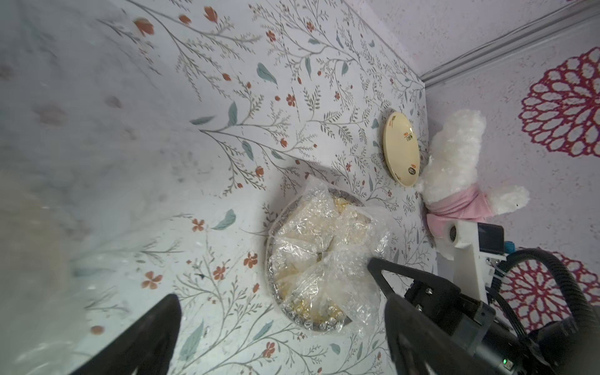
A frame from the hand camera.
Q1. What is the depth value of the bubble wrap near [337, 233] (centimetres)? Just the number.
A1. 24.2

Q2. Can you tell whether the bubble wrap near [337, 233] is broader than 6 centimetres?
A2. Yes

